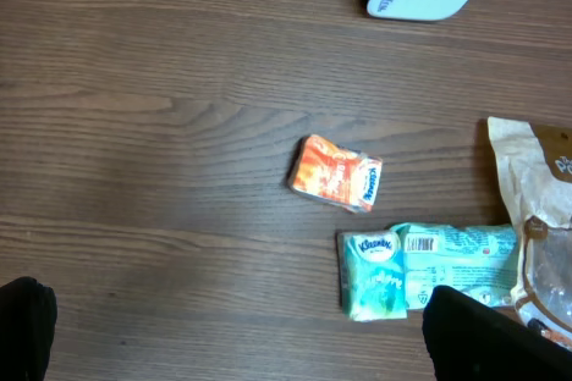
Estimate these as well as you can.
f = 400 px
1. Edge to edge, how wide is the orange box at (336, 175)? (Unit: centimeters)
5.1
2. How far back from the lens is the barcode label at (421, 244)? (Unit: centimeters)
35.5
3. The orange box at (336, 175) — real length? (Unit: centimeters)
7.5
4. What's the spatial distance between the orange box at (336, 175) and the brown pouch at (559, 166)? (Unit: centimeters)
20.5
